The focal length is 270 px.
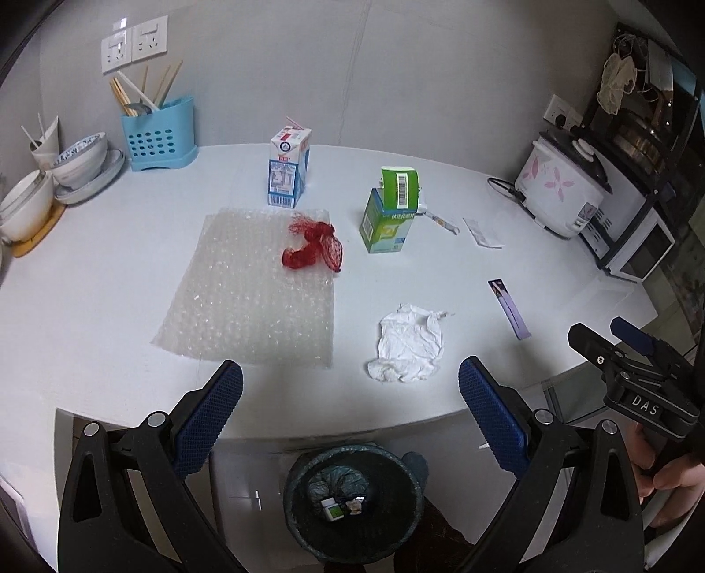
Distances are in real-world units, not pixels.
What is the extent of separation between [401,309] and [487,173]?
1.877 feet

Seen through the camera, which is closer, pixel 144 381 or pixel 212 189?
pixel 144 381

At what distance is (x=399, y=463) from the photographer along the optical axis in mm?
467

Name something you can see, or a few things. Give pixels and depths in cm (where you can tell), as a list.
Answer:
- dark mesh trash bin (353,503)
- blue-and-white milk carton (289,168): 32.5 cm
- opened green carton (388,216): 30.0 cm
- white tabletop (110,273)
- crumpled white tissue (408,344): 26.0 cm

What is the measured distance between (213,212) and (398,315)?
0.292 m

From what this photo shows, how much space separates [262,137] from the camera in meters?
0.484

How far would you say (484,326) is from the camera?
0.313 metres

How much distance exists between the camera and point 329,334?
268 mm

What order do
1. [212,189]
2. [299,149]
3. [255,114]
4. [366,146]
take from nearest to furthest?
[299,149] → [212,189] → [255,114] → [366,146]

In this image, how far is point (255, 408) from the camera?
211mm

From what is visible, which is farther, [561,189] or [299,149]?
[561,189]

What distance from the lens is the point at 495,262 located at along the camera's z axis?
15.64 inches

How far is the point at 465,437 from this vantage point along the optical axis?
0.979 meters

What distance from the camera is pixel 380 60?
37.9 centimetres

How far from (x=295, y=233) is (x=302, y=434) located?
223 mm

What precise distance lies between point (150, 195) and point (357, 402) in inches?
17.78

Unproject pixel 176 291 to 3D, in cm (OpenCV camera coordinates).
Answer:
(-19.3, 0.2, 25.7)

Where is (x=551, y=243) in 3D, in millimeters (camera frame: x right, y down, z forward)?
(467, -107, 498)
